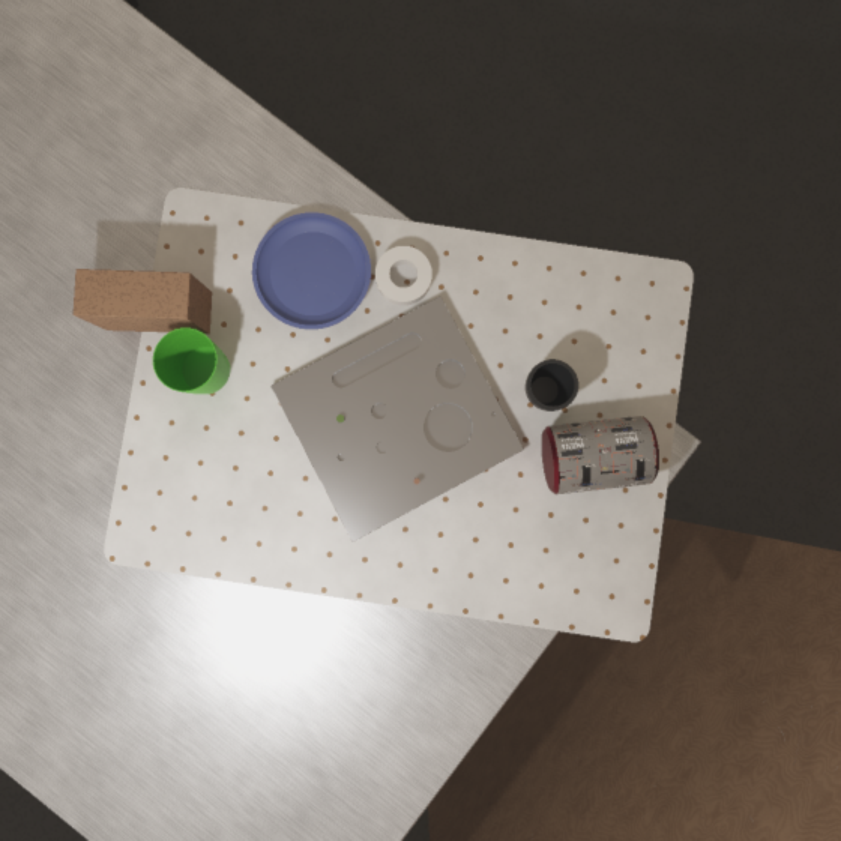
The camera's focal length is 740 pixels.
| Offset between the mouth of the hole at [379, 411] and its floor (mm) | 8 |
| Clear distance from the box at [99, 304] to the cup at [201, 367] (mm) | 8 |
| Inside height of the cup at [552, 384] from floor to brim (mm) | 50 |
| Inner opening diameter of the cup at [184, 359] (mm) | 64 |
